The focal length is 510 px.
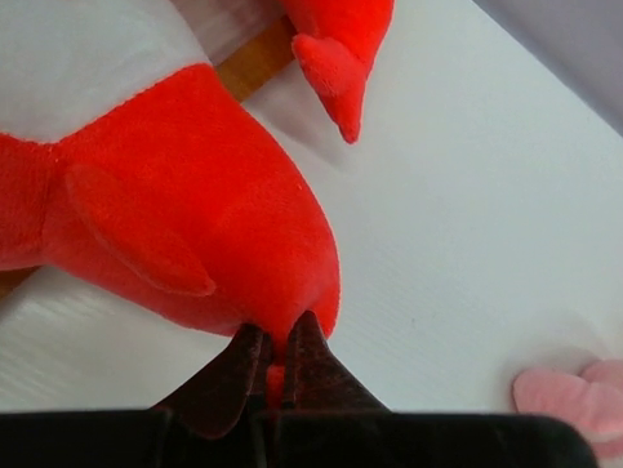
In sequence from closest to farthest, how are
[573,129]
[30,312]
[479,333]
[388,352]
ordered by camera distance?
[30,312] < [388,352] < [479,333] < [573,129]

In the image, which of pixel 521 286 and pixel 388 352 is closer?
pixel 388 352

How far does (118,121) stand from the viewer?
0.13 m

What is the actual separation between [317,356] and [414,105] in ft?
0.78

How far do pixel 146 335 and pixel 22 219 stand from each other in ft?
0.37

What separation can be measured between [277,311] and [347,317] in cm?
15.0

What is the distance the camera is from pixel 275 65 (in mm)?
253

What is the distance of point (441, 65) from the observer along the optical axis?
1.053 ft

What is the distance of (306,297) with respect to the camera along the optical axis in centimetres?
13.2

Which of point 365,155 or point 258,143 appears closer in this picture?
point 258,143

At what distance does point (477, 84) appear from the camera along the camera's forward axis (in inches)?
12.93

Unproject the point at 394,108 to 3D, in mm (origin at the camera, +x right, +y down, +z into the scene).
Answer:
(49, -74, 303)

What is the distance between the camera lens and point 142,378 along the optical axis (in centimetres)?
23.1

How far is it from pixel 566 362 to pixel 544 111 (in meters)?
0.17

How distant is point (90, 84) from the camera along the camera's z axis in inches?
5.19

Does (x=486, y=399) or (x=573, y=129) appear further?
(x=573, y=129)

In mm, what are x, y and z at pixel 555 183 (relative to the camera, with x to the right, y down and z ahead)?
(163, -33, 339)

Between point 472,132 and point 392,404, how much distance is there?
0.570 feet

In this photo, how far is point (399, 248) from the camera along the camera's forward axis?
0.951 feet

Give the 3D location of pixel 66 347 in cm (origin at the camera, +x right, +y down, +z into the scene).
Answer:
(-11.0, 5.1, 22.2)

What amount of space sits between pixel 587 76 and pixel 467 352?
0.678 feet

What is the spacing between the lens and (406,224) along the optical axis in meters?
0.29

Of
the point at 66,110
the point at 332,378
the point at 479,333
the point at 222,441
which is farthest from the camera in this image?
the point at 479,333
